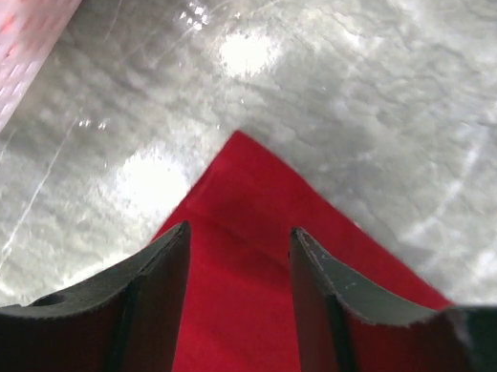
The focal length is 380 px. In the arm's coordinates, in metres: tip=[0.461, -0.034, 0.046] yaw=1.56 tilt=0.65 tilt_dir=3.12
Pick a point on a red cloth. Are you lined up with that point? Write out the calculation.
Red cloth: at (237, 363)
Spot straight below the gripper: (242, 211)
Error right in the picture ≈ -0.002 m
Error up in the picture ≈ -0.089 m
Picture right, in the arm's axes = (cos(yaw), sin(yaw)) = (cos(1.56), sin(1.56)) = (0.011, 1.000)
Picture up, in the arm's axes = (-sin(yaw), cos(yaw)) = (-1.000, 0.011)
Move = error right × picture right + error up × picture up = -0.002 × (0.011, 1.000) + (-0.089) × (-1.000, 0.011) = (0.089, -0.003) m
New position = tip + move = (0.461, -0.034) + (0.089, -0.003) = (0.550, -0.037) m
Distance to move = √(0.089² + (-0.003)²) = 0.089 m
Lined up (within 0.02 m)? 0.089 ≥ 0.02, so no
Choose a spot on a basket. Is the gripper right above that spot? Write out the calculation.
Basket: at (11, 5)
Spot straight below the gripper: (242, 211)
Error right in the picture ≈ -0.059 m
Error up in the picture ≈ 0.076 m
Picture right, in the arm's axes = (cos(yaw), sin(yaw)) = (cos(1.56), sin(1.56)) = (0.011, 1.000)
Picture up, in the arm's axes = (-sin(yaw), cos(yaw)) = (-1.000, 0.011)
Move = error right × picture right + error up × picture up = -0.059 × (0.011, 1.000) + 0.076 × (-1.000, 0.011) = (-0.077, -0.058) m
New position = tip + move = (0.461, -0.034) + (-0.077, -0.058) = (0.384, -0.092) m
Distance to move = √((-0.077)² + (-0.058)²) = 0.096 m
Lined up (within 0.02 m)? 0.096 ≥ 0.02, so no
